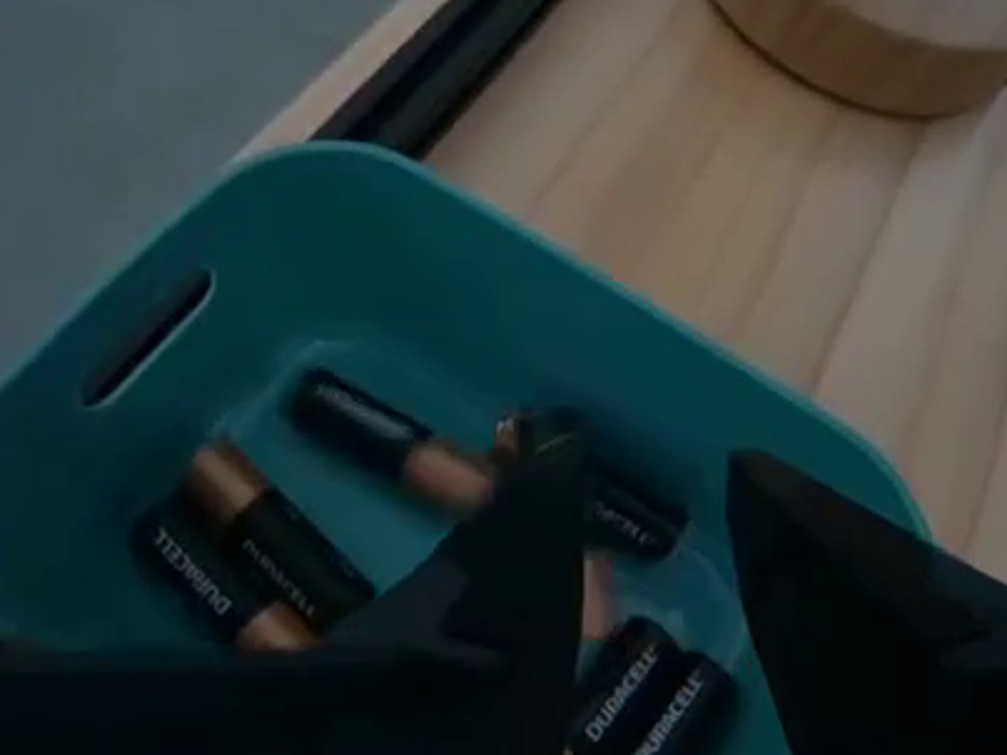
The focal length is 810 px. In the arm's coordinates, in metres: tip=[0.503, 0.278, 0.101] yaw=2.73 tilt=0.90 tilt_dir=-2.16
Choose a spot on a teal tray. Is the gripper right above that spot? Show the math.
Teal tray: at (98, 444)
Going straight down, the gripper lands at: (543, 612)
Error right in the image ≈ -0.089 m
Error up in the image ≈ 0.018 m
Image right, in the arm's axes = (cos(yaw), sin(yaw)) = (cos(2.73), sin(2.73)) = (-0.916, 0.400)
Image up, in the arm's axes = (-sin(yaw), cos(yaw)) = (-0.400, -0.916)
Move = error right · image right + error up · image up = -0.089 · (-0.916, 0.400) + 0.018 · (-0.400, -0.916) = (0.074, -0.052) m
Goal = tip + move = (0.503, 0.278) + (0.074, -0.052) = (0.577, 0.226) m
Length of the move = √(0.074² + (-0.052)²) = 0.090 m
Lined up (within 0.02 m)? 0.090 ≥ 0.02, so no
